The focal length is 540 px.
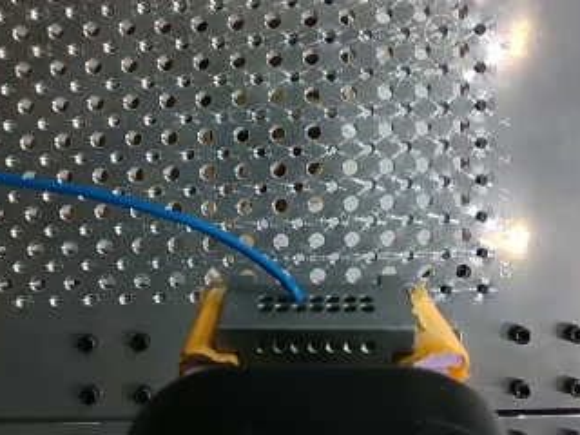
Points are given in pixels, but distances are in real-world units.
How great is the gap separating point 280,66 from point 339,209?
0.278 ft

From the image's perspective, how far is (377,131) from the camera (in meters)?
0.299

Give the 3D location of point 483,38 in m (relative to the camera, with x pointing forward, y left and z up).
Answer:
(0.293, -0.103, 0.095)

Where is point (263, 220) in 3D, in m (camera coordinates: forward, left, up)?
(0.307, 0.015, -0.002)

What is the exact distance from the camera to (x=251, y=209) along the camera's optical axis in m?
0.308

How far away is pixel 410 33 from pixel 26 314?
0.873 ft

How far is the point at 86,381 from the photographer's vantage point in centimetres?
31.6

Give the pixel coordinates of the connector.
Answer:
(318, 314)

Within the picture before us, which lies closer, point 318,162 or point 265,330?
point 265,330

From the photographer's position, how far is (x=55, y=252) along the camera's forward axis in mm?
314

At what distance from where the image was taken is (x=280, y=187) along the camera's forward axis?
303mm

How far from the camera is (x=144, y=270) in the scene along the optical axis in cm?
31.1

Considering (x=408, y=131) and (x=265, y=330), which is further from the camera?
(x=408, y=131)

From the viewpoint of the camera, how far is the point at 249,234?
0.306m

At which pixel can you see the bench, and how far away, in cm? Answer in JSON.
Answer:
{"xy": [55, 75], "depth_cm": 31.0}

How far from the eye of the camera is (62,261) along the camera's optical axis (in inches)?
12.36

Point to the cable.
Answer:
(102, 193)

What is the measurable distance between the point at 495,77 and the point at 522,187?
61 mm

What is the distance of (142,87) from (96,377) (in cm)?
16.6
